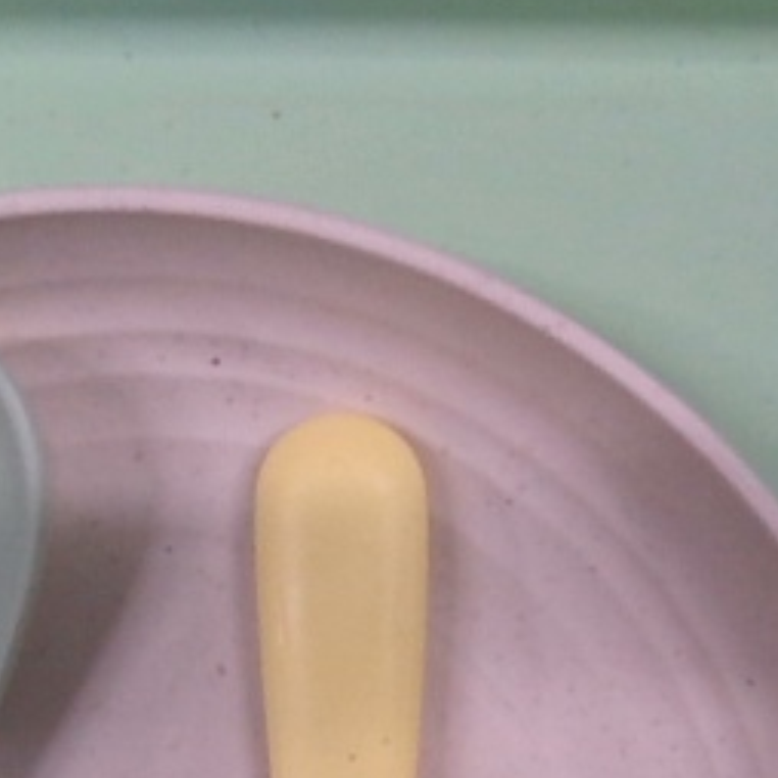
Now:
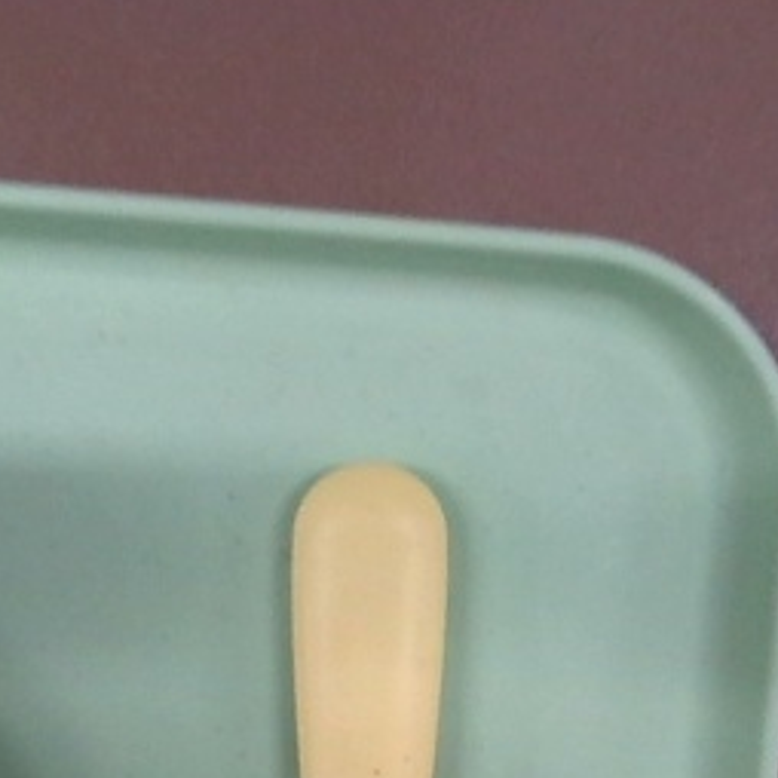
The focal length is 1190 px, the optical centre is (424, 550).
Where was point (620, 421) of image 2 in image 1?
out of view
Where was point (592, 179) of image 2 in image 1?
out of view
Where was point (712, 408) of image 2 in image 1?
out of view
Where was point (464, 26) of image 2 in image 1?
out of view
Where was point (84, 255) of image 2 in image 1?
out of view
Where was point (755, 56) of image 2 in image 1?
out of view
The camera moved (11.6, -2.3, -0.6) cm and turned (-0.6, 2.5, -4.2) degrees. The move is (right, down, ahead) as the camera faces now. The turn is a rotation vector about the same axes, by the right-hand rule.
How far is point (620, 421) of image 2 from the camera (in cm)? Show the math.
Match in image 1: out of view, so can't triangulate
Depth by eye ≈ 17.4 cm
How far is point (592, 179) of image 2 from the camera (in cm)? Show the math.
Match in image 1: out of view, so can't triangulate
Depth by eye ≈ 17.6 cm
